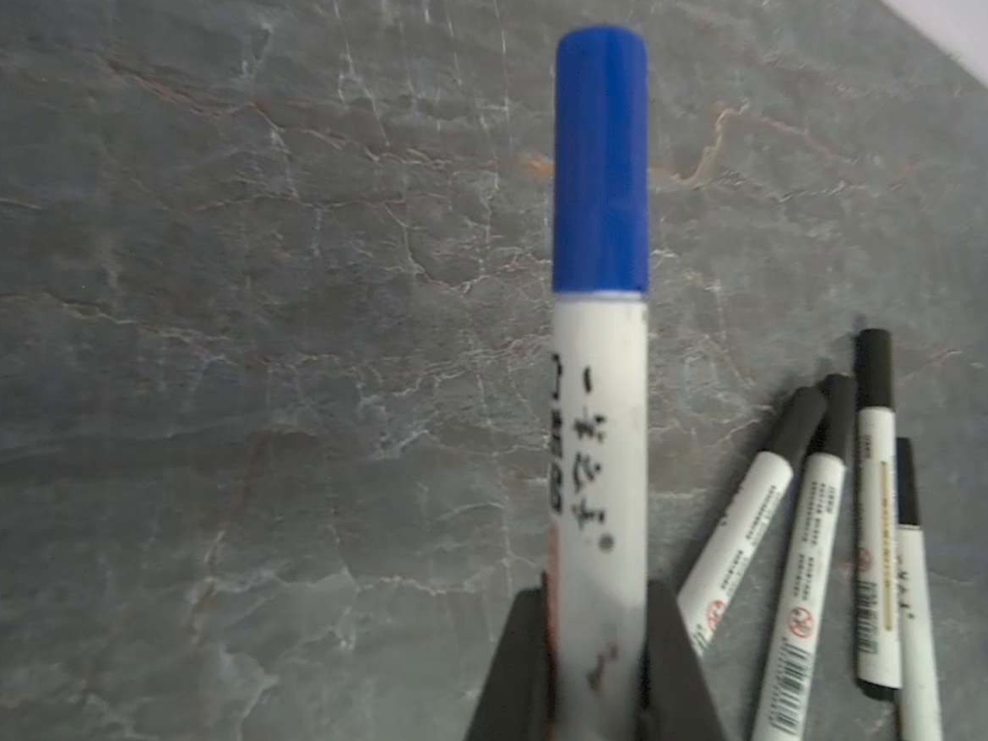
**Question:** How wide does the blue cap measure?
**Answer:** Roughly 1.1 cm.

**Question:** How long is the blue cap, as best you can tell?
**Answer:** 3.1 cm.

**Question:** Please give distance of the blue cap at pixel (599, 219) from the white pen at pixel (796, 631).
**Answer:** ~18.8 cm

